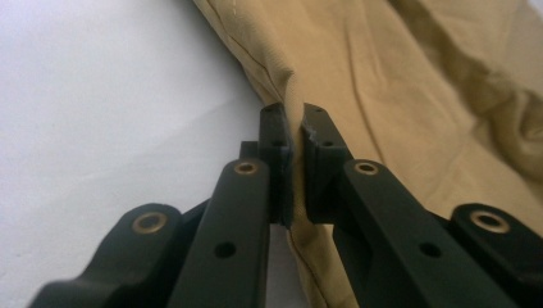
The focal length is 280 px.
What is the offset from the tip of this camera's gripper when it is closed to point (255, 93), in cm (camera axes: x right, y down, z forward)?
(-1.2, -2.1, 1.1)

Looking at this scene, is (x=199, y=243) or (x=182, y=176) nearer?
(x=199, y=243)

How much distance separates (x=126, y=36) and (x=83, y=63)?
0.020 meters

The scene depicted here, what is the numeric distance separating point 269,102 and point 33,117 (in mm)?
81

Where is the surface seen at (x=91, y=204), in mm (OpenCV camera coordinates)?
(-57, 16, 87)

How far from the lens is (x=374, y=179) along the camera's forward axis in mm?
75

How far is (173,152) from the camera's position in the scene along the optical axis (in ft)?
0.332

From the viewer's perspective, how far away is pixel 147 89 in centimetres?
10.6

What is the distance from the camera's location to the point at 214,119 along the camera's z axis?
11.1cm

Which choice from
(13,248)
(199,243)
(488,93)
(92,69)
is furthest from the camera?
(488,93)

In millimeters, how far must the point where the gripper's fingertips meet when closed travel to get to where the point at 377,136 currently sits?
46

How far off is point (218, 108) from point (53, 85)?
0.057 metres

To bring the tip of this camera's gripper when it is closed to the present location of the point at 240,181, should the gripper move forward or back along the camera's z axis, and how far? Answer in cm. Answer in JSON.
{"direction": "back", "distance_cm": 3.3}

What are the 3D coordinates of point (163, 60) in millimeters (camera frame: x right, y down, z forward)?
(-44, -38, 113)

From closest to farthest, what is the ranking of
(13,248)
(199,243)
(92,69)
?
1. (199,243)
2. (13,248)
3. (92,69)

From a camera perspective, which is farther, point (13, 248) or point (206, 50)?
point (206, 50)

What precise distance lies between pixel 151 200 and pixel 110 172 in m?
0.016

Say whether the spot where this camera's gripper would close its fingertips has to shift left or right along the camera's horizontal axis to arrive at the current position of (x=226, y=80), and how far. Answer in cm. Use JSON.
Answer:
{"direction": "left", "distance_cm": 2.4}

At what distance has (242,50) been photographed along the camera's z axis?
0.351 ft

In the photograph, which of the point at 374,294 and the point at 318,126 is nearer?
the point at 374,294

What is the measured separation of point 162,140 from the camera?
0.332 feet

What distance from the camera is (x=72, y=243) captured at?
82 mm

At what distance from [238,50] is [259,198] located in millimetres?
67

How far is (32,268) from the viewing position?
0.251 ft

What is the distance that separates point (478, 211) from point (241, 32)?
92 mm

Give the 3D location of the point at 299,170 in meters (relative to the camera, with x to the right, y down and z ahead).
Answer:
(0.009, 0.005, 0.095)

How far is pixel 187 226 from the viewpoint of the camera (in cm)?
6.8
